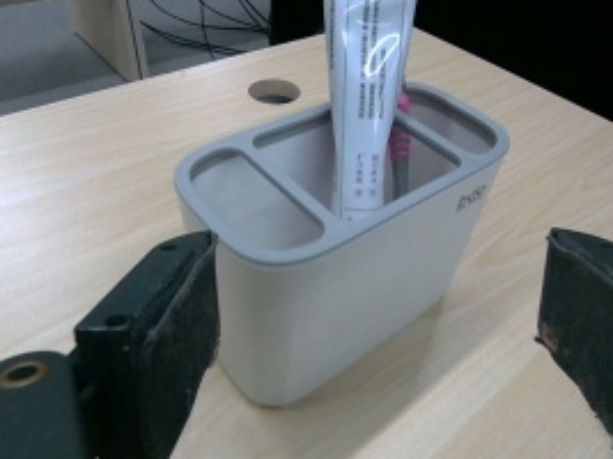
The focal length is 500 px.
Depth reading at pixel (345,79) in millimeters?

218

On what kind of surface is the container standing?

A light wood-grain tabletop.

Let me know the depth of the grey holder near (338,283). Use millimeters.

190

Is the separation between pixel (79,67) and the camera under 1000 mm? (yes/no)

No.

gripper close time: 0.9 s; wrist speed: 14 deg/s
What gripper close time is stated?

0.9 s

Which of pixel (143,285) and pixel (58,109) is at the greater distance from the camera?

pixel (58,109)

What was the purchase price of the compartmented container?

The photo does not show this.

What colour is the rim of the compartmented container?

Grey.

